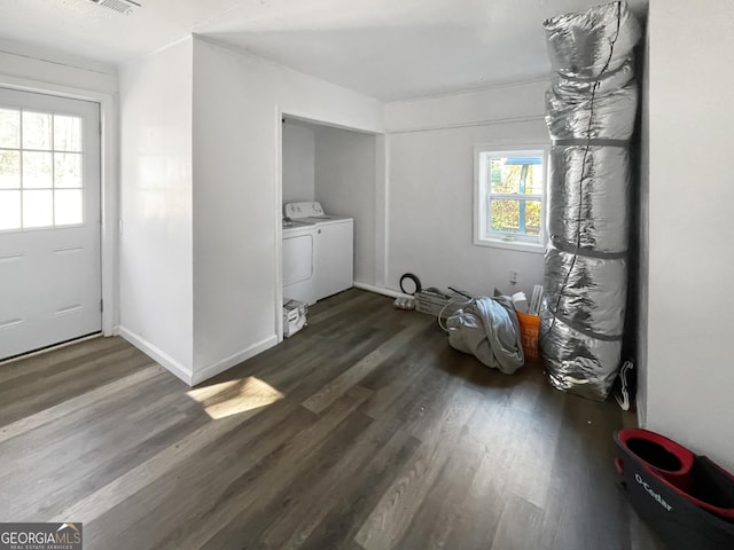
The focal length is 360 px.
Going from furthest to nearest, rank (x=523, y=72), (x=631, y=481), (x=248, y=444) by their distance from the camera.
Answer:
(x=523, y=72)
(x=248, y=444)
(x=631, y=481)

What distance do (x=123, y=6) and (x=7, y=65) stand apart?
1.31 metres

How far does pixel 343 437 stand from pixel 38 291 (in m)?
2.81

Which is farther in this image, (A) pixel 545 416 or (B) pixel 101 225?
(B) pixel 101 225

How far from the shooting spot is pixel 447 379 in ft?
8.93

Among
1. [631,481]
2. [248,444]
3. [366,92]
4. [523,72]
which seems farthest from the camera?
[366,92]

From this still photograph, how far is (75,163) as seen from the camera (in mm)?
3068

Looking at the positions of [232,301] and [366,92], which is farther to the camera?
[366,92]

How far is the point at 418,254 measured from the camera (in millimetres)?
4484

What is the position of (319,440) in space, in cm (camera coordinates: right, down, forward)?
(-27, 93, 205)

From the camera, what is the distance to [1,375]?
267 cm

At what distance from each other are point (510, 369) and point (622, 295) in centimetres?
93

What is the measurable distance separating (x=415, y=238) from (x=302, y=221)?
4.63ft

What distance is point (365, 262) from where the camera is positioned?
16.4ft

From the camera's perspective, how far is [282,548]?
142 cm

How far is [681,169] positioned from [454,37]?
1606mm

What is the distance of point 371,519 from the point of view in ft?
5.09

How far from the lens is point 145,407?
7.64ft

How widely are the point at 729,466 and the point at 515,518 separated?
1002 mm

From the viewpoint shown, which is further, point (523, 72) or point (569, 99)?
point (523, 72)

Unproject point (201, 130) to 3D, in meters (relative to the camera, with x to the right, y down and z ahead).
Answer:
(-1.12, -0.98, 2.46)

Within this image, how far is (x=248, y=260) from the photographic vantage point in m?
2.91

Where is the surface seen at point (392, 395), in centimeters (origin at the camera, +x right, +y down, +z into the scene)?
(18, 83, 250)
